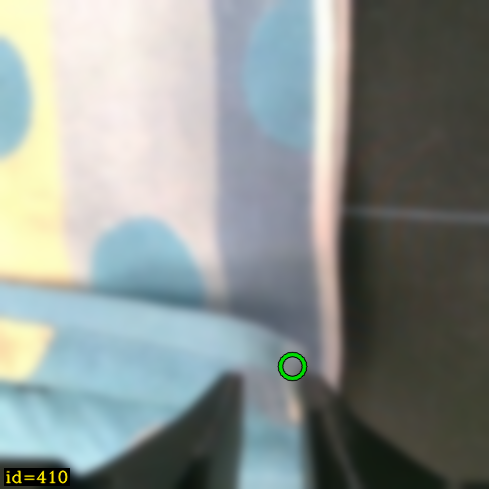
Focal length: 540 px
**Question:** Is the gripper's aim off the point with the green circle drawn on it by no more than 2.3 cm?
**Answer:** Yes

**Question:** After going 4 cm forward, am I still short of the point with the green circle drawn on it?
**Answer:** No

